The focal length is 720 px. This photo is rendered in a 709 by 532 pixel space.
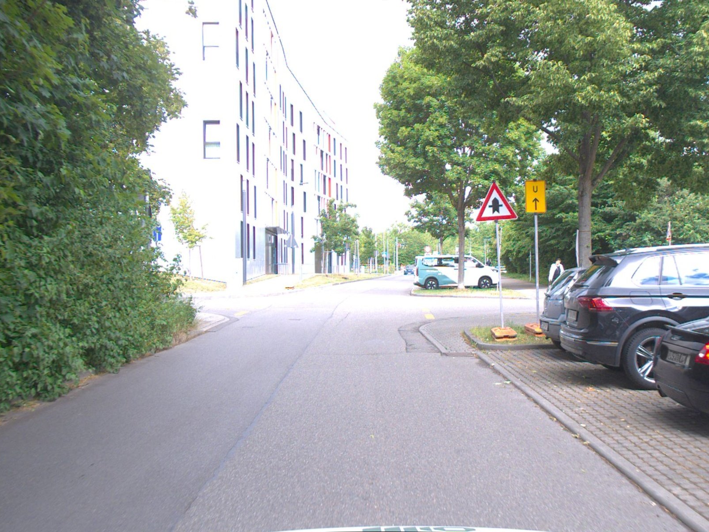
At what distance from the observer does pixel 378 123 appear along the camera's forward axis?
36399 millimetres

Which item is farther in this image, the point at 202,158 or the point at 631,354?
the point at 202,158

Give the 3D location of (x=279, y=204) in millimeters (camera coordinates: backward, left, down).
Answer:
(-66343, 6874, -5432)

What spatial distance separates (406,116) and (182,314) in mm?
22228

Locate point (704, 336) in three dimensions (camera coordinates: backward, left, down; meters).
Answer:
(-6.28, -3.13, 0.60)

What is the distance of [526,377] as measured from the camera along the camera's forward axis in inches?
388

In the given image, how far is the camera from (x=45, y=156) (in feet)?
28.4

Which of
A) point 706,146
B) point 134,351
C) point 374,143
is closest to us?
point 134,351

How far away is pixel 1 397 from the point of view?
22.4 ft

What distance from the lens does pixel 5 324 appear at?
280 inches

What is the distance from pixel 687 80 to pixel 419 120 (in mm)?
24834

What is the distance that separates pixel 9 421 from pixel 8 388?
385mm

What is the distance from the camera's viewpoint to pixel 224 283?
1702 inches

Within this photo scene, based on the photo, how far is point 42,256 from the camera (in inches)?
294

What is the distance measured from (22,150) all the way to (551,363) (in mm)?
7686

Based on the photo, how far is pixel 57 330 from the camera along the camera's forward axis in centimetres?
783

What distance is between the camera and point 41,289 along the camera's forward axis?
296 inches

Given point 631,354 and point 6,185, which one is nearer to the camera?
point 6,185

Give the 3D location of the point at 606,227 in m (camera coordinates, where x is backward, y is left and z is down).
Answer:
(-36.69, -13.11, -1.90)

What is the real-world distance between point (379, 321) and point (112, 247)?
11.2 m

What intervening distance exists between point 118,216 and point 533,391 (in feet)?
19.7

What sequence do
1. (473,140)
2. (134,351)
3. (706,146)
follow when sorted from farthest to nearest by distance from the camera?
(473,140) → (706,146) → (134,351)
